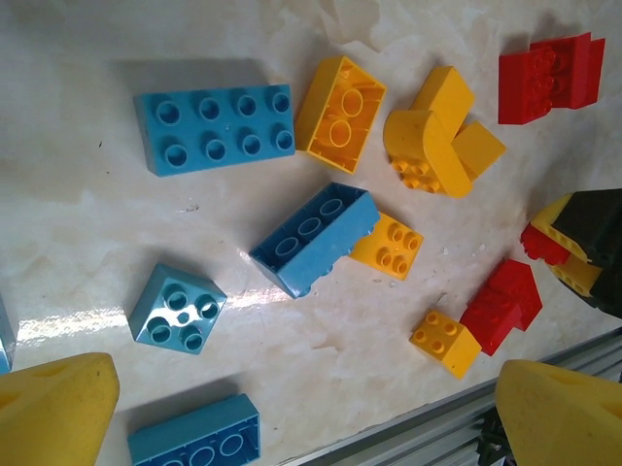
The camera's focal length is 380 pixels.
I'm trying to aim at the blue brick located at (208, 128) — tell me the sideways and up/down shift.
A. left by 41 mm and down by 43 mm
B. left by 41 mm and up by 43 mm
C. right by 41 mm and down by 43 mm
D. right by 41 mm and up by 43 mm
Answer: B
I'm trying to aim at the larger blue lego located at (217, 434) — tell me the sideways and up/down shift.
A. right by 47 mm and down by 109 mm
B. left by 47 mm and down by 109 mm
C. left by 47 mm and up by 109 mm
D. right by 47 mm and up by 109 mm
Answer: B
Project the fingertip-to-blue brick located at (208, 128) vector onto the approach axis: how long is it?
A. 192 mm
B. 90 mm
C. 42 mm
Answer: B
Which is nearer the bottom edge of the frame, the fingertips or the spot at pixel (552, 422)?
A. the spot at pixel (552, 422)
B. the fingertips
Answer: A
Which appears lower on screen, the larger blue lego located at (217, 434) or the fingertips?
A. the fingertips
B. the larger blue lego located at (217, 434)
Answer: B
